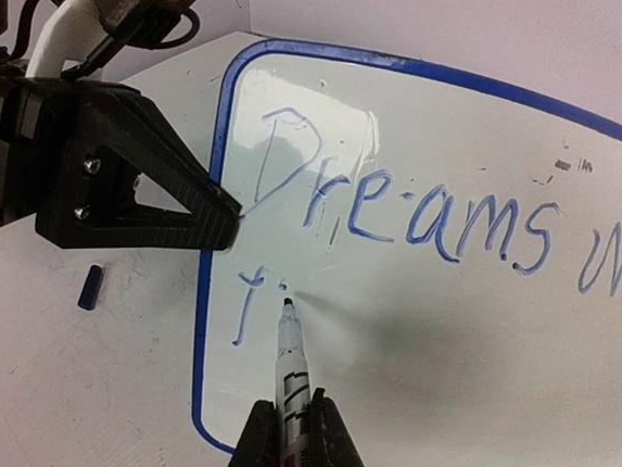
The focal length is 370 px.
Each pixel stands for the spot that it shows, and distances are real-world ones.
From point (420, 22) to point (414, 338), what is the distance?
53.8 cm

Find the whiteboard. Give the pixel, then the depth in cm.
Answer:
(462, 336), 13.7 cm

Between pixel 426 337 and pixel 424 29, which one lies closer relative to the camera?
pixel 426 337

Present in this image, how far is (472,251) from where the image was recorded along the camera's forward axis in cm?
12.9

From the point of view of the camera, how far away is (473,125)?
0.387 ft

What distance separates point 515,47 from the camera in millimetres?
435

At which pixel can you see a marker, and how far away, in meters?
(292,368), 0.107 meters

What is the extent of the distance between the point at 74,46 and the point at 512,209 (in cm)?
18.7

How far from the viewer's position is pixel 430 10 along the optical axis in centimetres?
48.3

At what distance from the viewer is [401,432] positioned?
0.16 m

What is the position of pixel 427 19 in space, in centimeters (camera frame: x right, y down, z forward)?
(18.4, -33.0, 49.7)

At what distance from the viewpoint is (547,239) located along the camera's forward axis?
4.75 inches

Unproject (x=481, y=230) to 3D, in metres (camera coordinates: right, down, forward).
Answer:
(0.062, -0.001, 0.126)

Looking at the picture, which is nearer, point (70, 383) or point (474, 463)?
point (474, 463)

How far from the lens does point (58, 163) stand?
0.411 feet

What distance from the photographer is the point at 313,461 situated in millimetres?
66

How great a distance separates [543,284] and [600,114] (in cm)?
46.0

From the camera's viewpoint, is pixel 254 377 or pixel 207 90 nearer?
pixel 254 377

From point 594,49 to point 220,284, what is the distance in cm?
52.9
